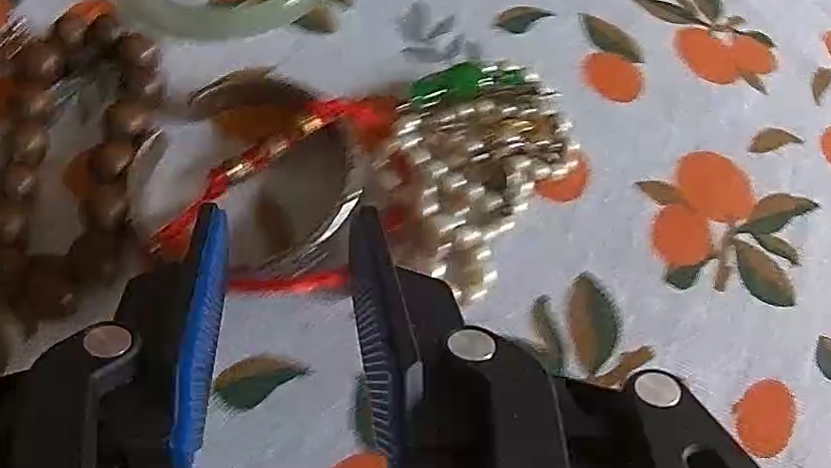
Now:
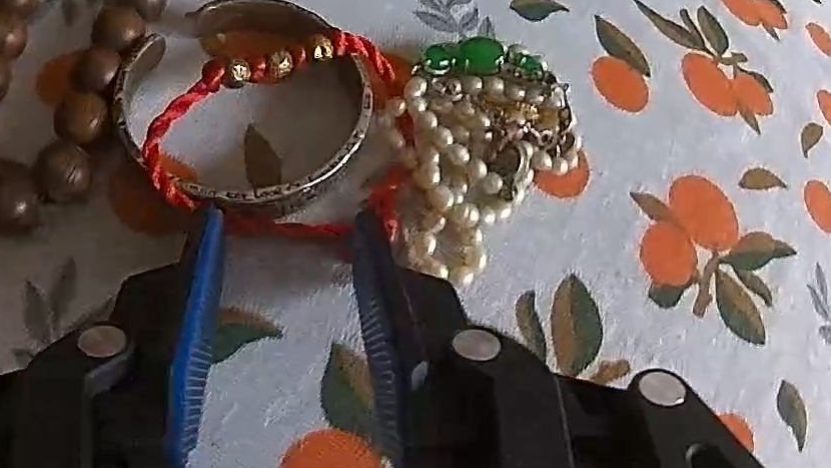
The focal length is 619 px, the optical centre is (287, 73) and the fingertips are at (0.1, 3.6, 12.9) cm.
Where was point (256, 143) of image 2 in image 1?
[265, 209]
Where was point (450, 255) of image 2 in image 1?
[457, 277]
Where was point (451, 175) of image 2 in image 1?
[448, 203]
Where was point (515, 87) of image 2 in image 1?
[503, 104]
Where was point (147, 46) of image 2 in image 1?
[153, 137]
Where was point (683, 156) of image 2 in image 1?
[686, 135]
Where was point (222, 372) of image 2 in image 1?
[262, 410]
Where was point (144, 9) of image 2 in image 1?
[146, 99]
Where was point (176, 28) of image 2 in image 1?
[178, 116]
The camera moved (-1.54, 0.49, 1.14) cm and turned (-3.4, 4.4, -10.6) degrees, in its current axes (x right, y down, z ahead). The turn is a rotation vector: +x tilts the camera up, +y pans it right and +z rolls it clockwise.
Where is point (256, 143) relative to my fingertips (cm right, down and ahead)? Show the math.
In image 1: (265, 209)
Lens distortion: small
Corrected for the turn = (265, 209) rotated by (3.4, -4.4, 10.6) degrees = (197, 161)
Shift in x = 197 - 256 = -59 px
Pixels from centre = 197 - 287 = -90 px
Depth = (focal length · move right - pixels from centre · move ahead) / shift = (619 · (-1.54) - (-90) · 1.14) / (-59) = (-953.26 - (-102.6)) / (-59) = -850.66 / (-59) = 14.4 cm
Right of the camera = (x - centre x) · depth / focal length = (256 - 287) · 14.4 / 619 = -0.7 cm
Down from the camera = (y - centre y) · depth / focal length = (143 - 73) · 14.4 / 619 = 1.6 cm
From the fingertips = (right, down, depth) - fingertips = (-0.7, 1.6, 14.4) - (0.1, 3.6, 12.9) = (-0.8, -2.0, 1.5) cm
Between the fingers? no
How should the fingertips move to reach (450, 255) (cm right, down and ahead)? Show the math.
In image 1: (457, 277)
Lens distortion: large, but it has little effect on this depth
Corrected for the turn = (457, 277) rotated by (3.4, -4.4, 10.6) degrees = (369, 257)
Shift in x = 369 - 450 = -81 px
Pixels from centre = 369 - 287 = 82 px
Depth = (focal length · move right - pixels from centre · move ahead) / shift = (619 · (-1.54) - 82 · 1.14) / (-81) = (-953.26 - 93.48) / (-81) = -1046.74 / (-81) = 12.9 cm
Right of the camera ≈ 3.6 cm
Down from the camera ≈ 4.0 cm
From the fingertips = (right, down, depth) - fingertips = (3.6, 4.0, 12.9) - (0.1, 3.6, 12.9) = (3.5, 0.4, 0.0) cm
Between the fingers? maybe
